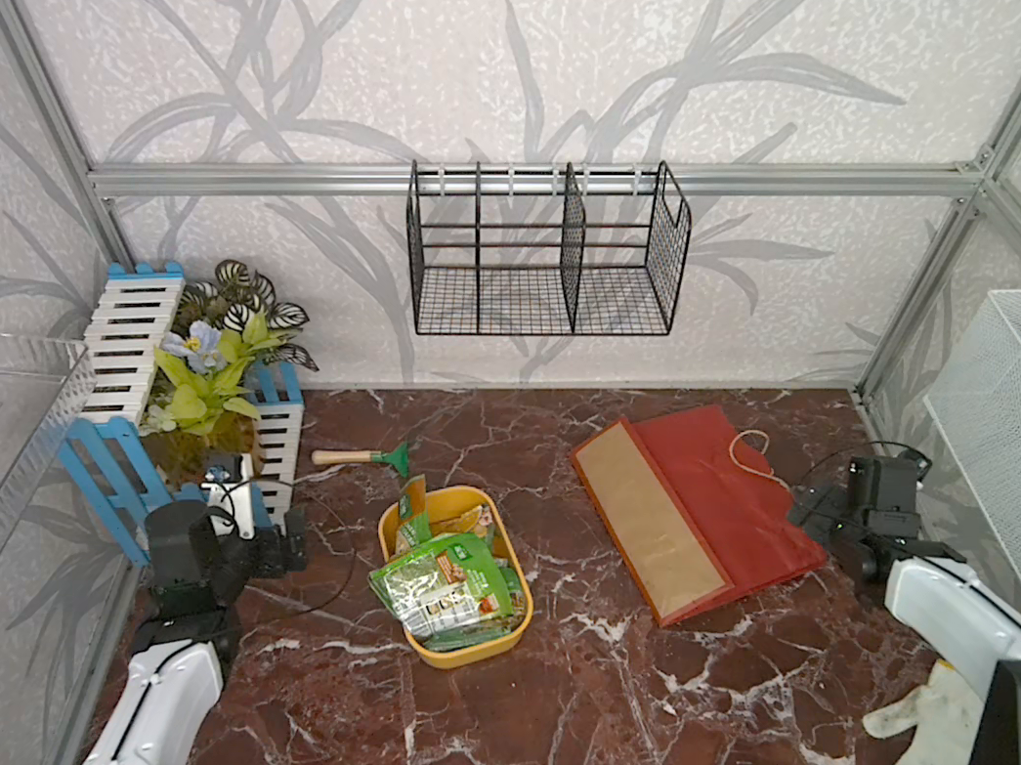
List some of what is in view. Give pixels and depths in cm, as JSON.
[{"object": "small green rake", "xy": [401, 459], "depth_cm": 116.1}, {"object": "black wire basket", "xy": [489, 250], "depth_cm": 107.8}]
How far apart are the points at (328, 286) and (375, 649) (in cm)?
55.6
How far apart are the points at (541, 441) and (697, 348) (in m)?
0.32
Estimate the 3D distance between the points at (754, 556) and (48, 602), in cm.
93.3
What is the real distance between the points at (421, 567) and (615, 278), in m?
0.55
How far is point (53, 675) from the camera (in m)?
0.92
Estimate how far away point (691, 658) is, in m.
0.93
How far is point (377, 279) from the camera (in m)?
1.11
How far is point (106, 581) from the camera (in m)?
1.04
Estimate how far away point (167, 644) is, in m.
0.60
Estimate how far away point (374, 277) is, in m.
1.11
